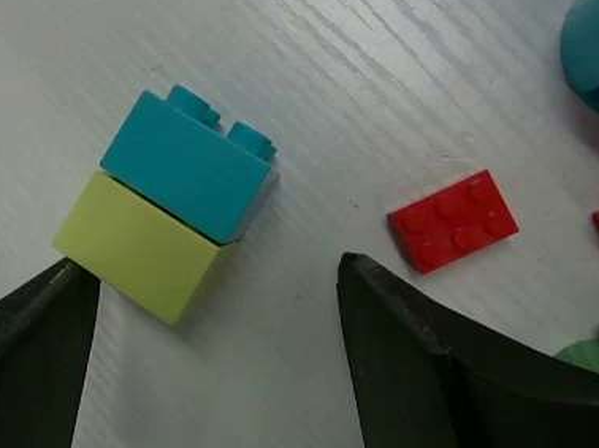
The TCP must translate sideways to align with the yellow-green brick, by 1.1 centimeters left.
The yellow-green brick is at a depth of 12.7 centimeters.
